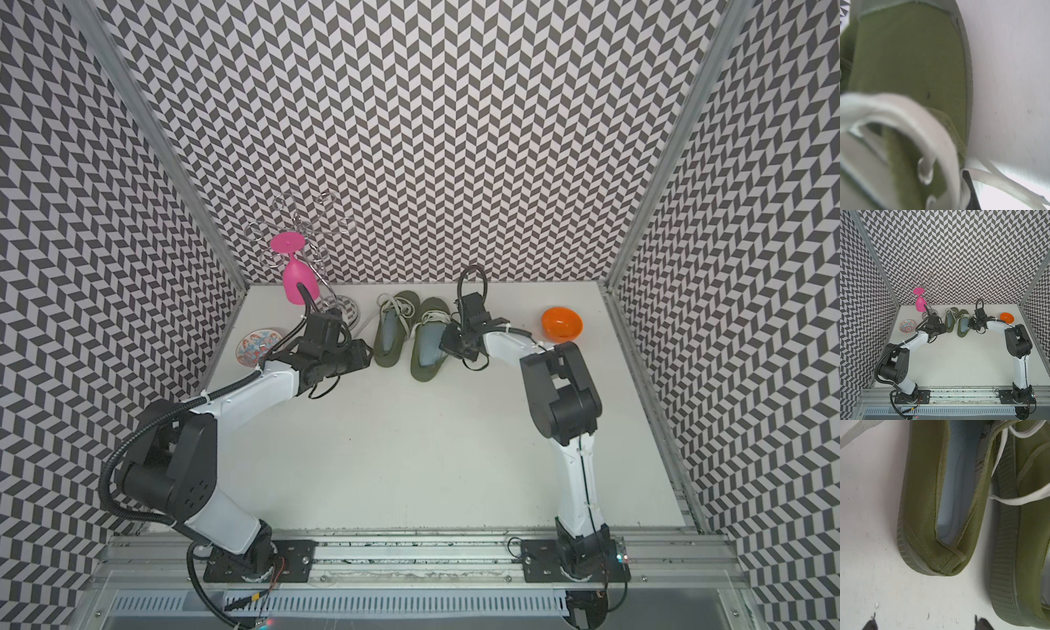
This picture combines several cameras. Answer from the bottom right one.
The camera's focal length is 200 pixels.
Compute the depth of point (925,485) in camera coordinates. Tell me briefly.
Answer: The image puts point (925,485) at a depth of 17.1 centimeters.
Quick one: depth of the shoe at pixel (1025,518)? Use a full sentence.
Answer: Measured from the camera, the shoe at pixel (1025,518) is 23.9 centimeters away.
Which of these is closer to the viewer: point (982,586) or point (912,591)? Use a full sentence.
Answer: Between point (982,586) and point (912,591), the one that comes first in depth is point (912,591).
